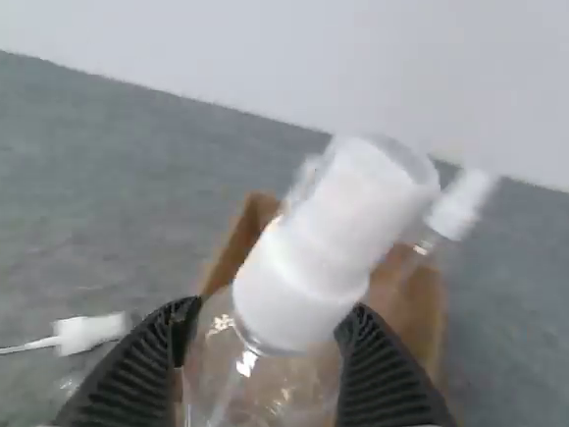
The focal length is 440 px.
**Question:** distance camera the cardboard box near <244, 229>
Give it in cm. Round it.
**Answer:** 38 centimetres or so.

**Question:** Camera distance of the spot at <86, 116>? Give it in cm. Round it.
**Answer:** Roughly 48 centimetres.

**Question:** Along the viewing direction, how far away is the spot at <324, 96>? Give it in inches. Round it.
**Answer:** The camera is 21 inches from the spot at <324, 96>.

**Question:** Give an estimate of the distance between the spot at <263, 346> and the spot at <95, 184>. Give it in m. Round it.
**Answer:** Looks like 0.36 metres.

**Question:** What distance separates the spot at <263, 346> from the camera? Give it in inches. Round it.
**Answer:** It's 4 inches away.

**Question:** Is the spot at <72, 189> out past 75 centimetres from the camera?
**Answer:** No.

